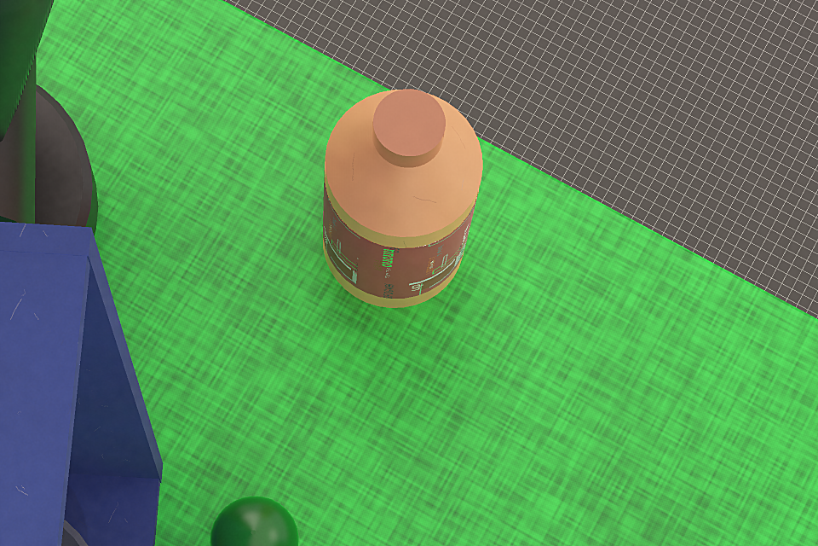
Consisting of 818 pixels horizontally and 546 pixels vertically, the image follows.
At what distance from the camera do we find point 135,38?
38.59 inches

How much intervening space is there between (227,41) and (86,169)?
0.355 feet

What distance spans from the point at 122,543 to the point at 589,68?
868 millimetres

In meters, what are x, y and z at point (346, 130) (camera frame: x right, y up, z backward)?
(-0.027, 0.061, -0.849)

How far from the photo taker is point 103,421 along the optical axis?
31.55 inches

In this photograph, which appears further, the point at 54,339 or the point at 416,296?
the point at 416,296

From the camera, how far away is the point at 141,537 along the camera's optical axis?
89.4 centimetres

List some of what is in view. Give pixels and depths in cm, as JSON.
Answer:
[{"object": "bottle", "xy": [399, 196], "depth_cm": 83.4}]

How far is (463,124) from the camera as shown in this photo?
858 millimetres

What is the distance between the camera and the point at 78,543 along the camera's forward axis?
0.868 meters

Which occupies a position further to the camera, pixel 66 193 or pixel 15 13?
pixel 66 193

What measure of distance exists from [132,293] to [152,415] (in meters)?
0.061

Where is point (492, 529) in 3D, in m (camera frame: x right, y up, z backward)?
(0.039, -0.118, -0.913)

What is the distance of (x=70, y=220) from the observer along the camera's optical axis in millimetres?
912

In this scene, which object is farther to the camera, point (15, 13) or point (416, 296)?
point (416, 296)

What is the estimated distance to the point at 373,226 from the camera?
845mm

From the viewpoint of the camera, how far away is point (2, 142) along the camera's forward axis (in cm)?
80.6

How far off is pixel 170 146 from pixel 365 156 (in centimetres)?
16.3
